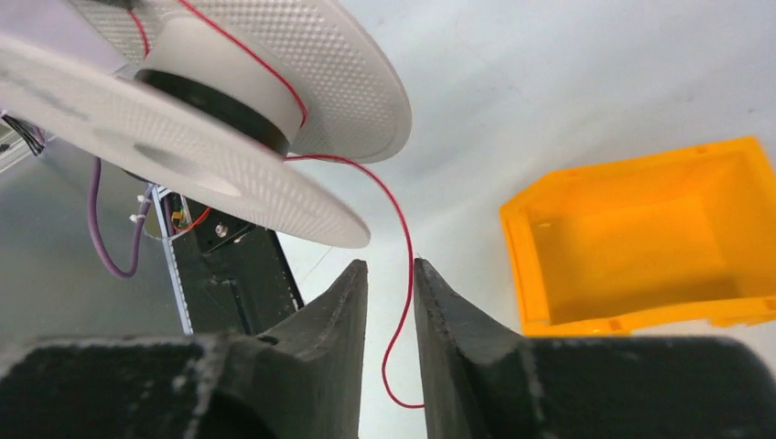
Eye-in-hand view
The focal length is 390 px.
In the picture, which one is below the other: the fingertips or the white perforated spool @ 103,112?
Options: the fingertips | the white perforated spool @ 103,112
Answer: the fingertips
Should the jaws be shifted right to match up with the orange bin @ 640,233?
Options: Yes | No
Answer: Yes
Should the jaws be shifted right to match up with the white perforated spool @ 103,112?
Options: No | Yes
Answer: No
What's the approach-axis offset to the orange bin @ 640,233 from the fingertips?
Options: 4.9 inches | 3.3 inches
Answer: 4.9 inches
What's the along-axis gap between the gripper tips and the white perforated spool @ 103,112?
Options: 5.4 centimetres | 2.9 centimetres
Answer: 2.9 centimetres
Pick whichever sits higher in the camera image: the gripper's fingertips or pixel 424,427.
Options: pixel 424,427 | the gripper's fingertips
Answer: the gripper's fingertips
